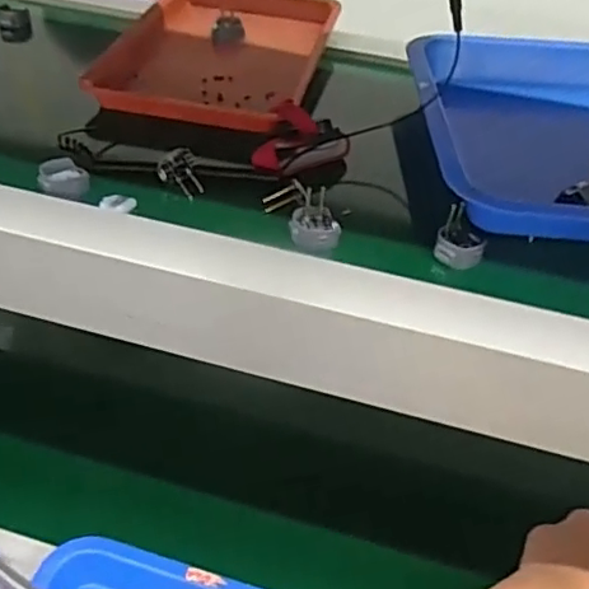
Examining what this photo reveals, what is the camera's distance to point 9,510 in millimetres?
589

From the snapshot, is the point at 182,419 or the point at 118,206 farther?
the point at 182,419

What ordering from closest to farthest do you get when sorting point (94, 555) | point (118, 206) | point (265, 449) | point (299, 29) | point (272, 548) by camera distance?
1. point (118, 206)
2. point (94, 555)
3. point (272, 548)
4. point (299, 29)
5. point (265, 449)

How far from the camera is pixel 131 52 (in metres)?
0.559

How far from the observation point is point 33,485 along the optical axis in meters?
0.614

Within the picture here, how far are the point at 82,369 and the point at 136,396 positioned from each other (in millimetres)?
66

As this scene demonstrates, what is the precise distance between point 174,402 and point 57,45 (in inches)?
25.02

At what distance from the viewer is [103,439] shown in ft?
2.530

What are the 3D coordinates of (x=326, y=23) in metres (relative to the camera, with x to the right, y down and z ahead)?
(0.028, -0.241, 0.642)

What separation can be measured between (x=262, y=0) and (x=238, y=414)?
0.440 m

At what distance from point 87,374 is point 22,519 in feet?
0.700

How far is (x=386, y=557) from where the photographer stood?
584mm

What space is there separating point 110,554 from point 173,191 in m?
0.272

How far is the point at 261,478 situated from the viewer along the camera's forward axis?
823 mm

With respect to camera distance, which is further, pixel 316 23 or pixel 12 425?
pixel 12 425

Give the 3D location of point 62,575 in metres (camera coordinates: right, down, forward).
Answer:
(-0.168, 0.204, 0.512)

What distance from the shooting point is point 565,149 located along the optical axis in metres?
0.590

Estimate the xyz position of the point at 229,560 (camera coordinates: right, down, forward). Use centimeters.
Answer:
(-5.2, 21.2, 56.4)

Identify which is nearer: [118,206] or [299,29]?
[118,206]

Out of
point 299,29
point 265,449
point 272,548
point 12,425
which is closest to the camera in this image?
point 272,548

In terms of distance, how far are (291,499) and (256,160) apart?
0.492 metres

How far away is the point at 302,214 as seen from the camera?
1.342 feet

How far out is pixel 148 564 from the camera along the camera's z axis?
1.698 feet
